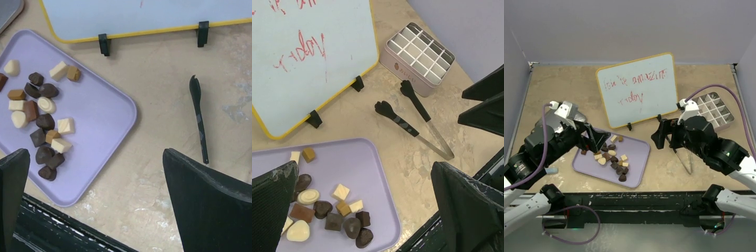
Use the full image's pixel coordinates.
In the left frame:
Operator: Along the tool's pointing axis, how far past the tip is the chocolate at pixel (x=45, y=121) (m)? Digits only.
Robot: 0.182
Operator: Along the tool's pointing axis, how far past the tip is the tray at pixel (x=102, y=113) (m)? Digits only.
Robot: 0.182
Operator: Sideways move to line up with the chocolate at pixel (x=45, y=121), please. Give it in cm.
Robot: left: 9.2
